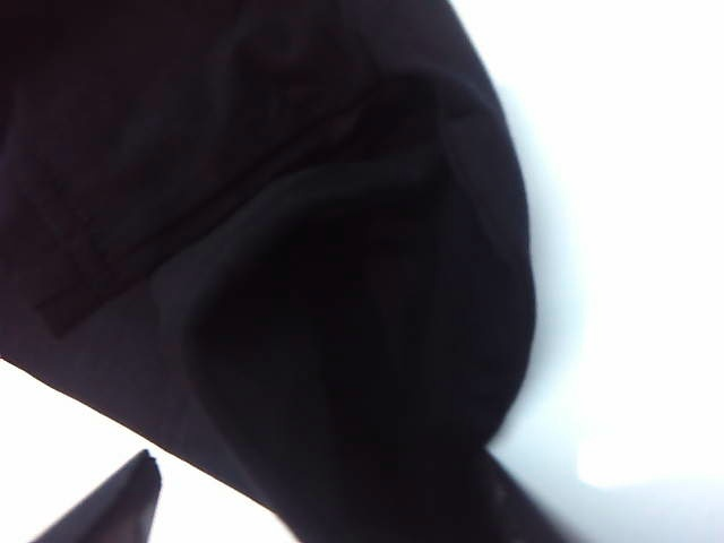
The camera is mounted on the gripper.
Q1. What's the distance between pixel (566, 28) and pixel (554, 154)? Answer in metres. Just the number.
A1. 0.023

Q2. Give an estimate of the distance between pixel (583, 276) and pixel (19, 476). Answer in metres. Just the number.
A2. 0.303

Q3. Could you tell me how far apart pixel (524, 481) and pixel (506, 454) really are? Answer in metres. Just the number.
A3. 0.006

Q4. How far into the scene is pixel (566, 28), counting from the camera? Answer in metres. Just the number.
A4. 0.095

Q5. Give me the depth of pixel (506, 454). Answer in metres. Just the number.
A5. 0.099

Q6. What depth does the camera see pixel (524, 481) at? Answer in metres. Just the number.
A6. 0.097

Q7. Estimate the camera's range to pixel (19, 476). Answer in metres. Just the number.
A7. 0.269

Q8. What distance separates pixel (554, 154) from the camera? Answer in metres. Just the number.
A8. 0.094

